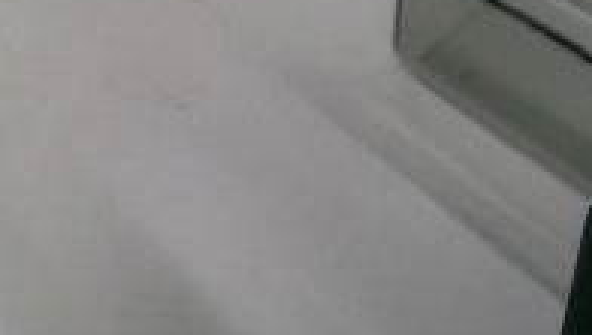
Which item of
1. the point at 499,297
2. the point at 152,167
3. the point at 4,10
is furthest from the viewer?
the point at 4,10

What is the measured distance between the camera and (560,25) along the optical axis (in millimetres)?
184

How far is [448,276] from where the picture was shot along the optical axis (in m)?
0.154

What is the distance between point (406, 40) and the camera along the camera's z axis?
182 mm

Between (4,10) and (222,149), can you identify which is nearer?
(222,149)

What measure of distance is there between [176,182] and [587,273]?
0.106 meters

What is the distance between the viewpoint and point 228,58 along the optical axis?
7.42 inches

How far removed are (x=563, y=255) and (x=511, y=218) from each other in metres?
0.013

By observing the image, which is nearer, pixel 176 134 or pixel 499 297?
pixel 499 297

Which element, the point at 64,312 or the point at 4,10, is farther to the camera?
the point at 4,10

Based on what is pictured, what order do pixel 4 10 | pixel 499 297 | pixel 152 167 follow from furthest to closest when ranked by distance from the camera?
pixel 4 10
pixel 152 167
pixel 499 297

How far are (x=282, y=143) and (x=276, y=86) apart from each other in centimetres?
1.9

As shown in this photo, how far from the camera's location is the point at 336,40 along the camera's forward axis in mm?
188

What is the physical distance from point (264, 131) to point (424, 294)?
0.058m

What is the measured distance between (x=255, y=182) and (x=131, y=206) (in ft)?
0.108

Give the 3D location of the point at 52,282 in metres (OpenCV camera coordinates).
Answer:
(-0.061, 0.029, 0.158)

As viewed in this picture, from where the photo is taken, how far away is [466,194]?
0.163 metres

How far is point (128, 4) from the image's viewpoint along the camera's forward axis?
7.97 inches

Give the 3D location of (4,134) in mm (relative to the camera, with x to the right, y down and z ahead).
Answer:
(-86, -10, 182)

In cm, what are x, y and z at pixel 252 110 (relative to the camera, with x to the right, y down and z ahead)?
(-1.2, -1.6, 17.9)

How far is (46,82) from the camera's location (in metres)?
0.190

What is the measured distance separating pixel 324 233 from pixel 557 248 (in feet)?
0.164

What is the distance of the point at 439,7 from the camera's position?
173 millimetres
